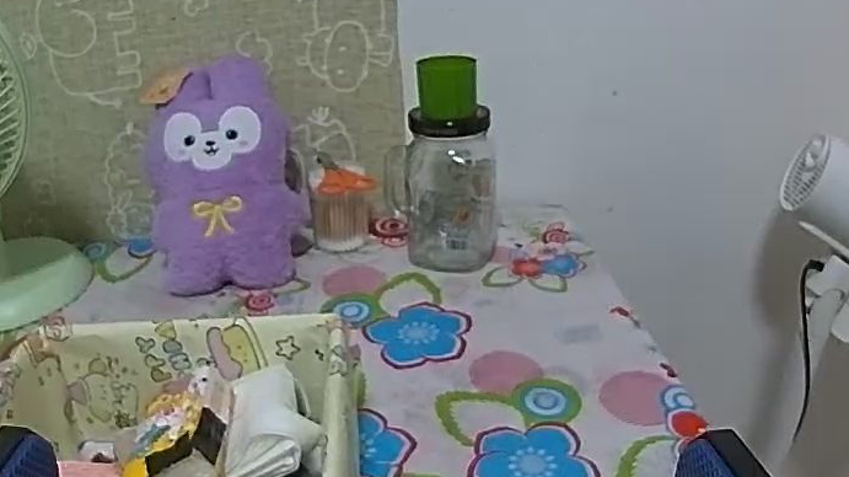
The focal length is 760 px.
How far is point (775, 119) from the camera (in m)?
0.807
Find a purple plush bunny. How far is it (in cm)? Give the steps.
Pixel: (218, 146)
Opposite edges: (150, 183), (283, 167)
Size in pixels = sqrt((283 - 150)^2 + (183 - 167)^2) = 134 px
True size ≈ 12.6 cm
Distance = focal length * true size / size in pixels = 760 * 12.6 / 134 = 71.5 cm
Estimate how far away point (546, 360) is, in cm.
54.8
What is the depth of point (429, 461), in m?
0.459
